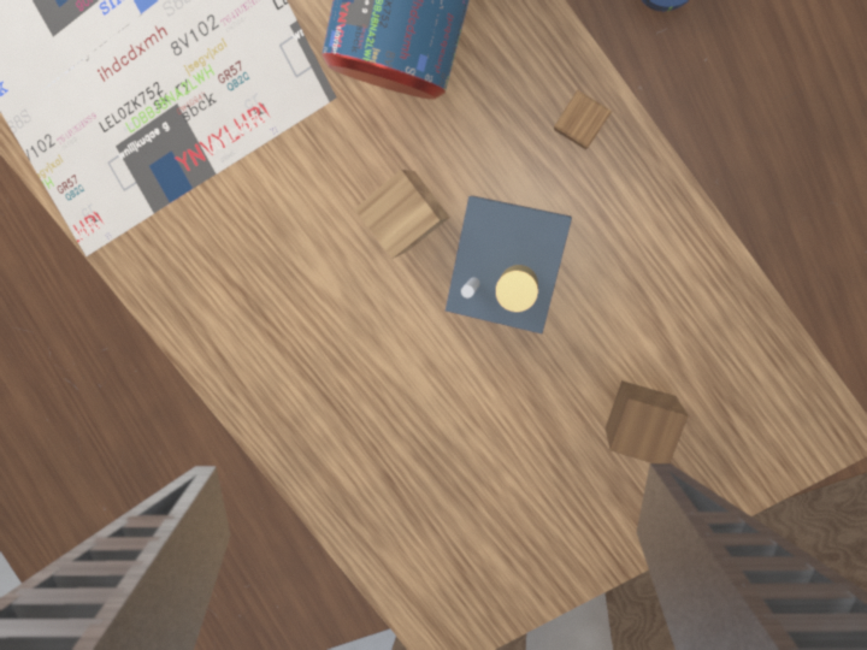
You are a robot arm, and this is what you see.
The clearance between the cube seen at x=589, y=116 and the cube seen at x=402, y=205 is 76mm.
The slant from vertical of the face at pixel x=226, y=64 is 90°.
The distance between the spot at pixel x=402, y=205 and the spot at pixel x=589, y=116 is 108mm.
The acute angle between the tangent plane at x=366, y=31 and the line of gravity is 85°.
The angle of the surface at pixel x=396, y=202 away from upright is 90°.
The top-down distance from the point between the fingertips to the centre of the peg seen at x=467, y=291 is 22mm.
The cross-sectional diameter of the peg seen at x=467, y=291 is 7mm.
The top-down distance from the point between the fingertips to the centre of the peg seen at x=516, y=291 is 4mm.
